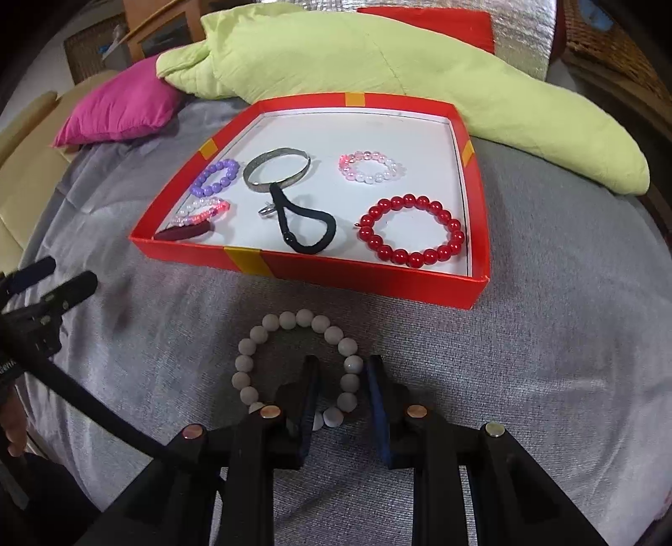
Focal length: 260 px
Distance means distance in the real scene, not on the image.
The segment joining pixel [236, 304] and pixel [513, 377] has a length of 16 centimetres.
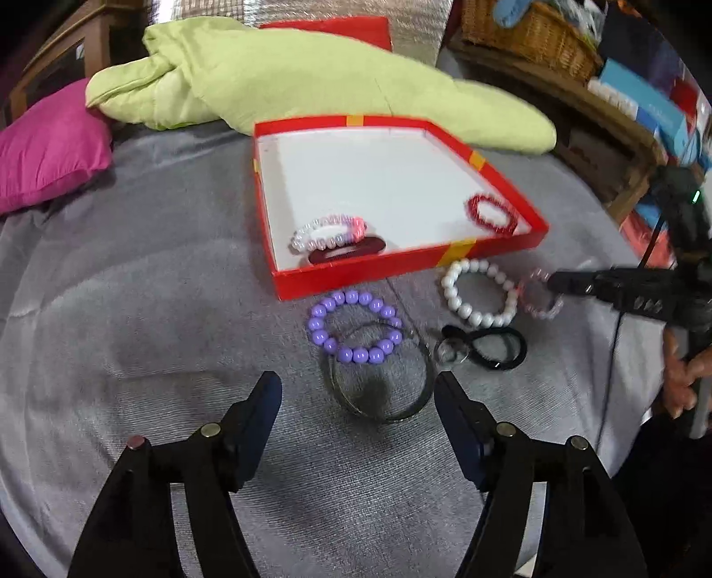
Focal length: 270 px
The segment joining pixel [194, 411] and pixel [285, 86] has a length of 36 centimetres.
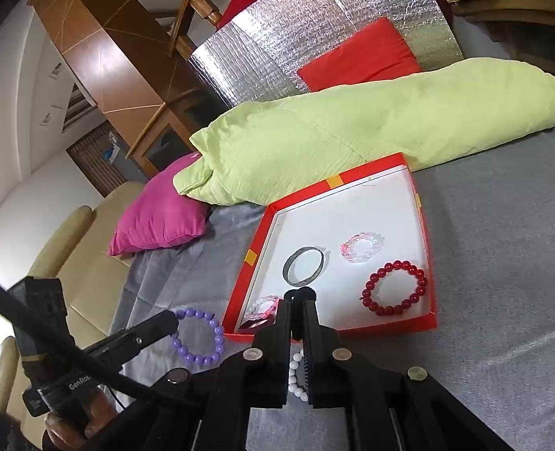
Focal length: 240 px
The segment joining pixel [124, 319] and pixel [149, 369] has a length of 30 centimetres.
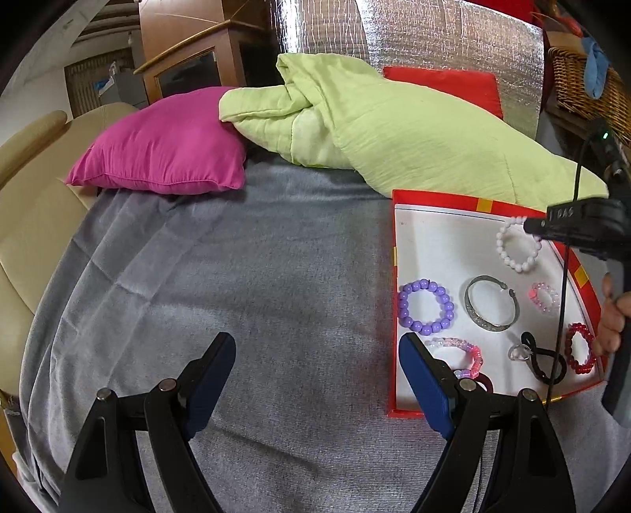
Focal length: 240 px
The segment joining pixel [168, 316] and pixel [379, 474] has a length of 25 centimetres.
